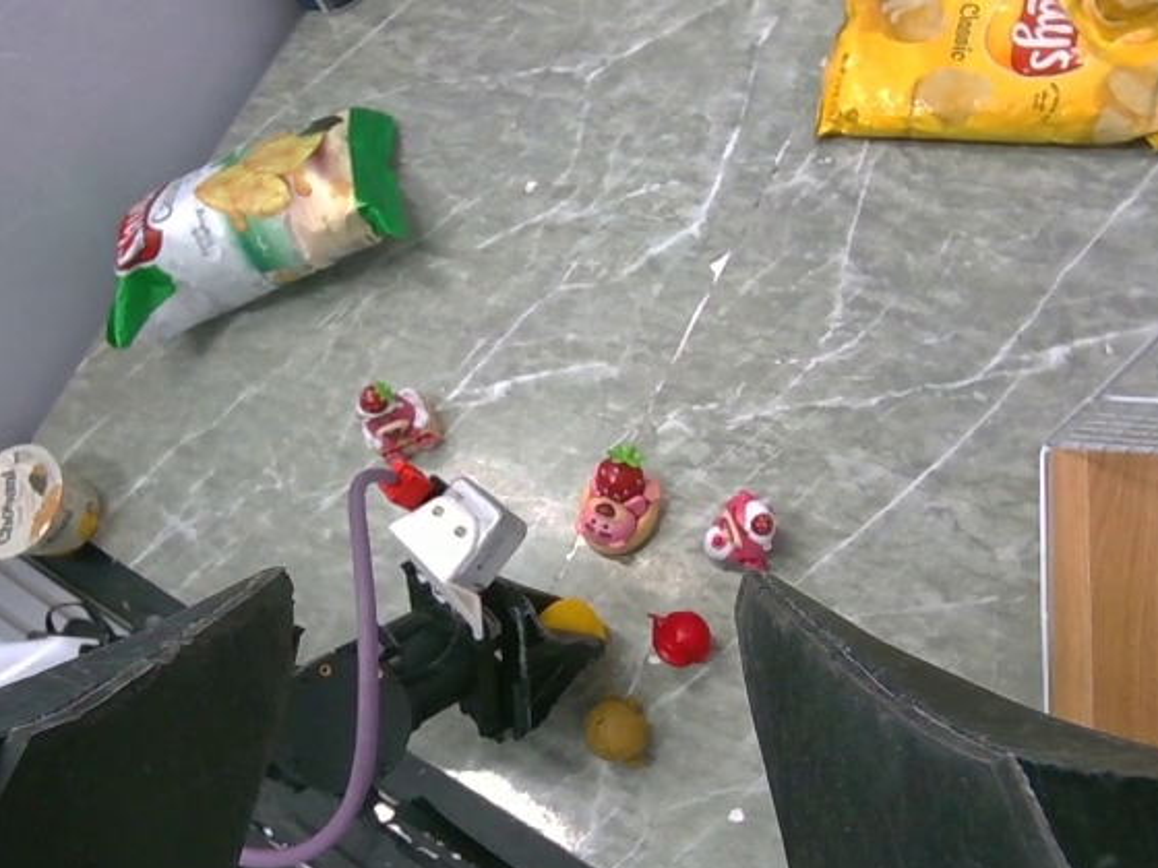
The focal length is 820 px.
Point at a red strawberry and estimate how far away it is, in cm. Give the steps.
Location: (621, 480)
Edge pixels: (619, 445), (619, 501)
Apparent size = 501 − 445 = 56 px
Real size ≈ 3.6 cm
Depth = focal length × real size / apparent size = 820 × 3.6 / 56 = 52.7 cm
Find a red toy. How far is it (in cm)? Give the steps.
Location: (741, 538)
Edge pixels: (717, 522), (775, 536)
Apparent size = √((775 − 717)² + (536 − 522)²) = 60 px
Real size ≈ 3.8 cm
Depth = focal length × real size / apparent size = 820 × 3.8 / 60 = 51.9 cm
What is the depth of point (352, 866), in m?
0.547
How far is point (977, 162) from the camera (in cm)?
58.2
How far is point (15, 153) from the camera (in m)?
0.658
